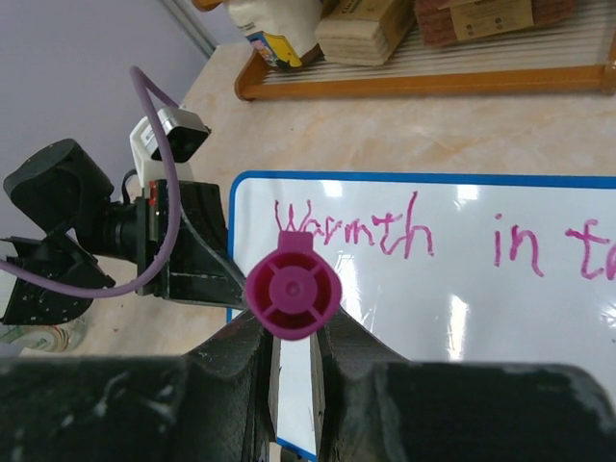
Can you tell me whether the spot at (94, 192) or the spot at (228, 42) is closer to the camera?
the spot at (94, 192)

Can you tell me whether the spot at (125, 118) or the spot at (356, 150) is closer to the camera?
the spot at (356, 150)

Can you tell me whether the spot at (580, 44) or the spot at (142, 150) is closer to the camera?
the spot at (142, 150)

Tell me how far into the scene the spot at (612, 375) sits, measured from the camera.
17.5 cm

Distance, the spot at (580, 44) to the spot at (228, 42)?
63.5 cm

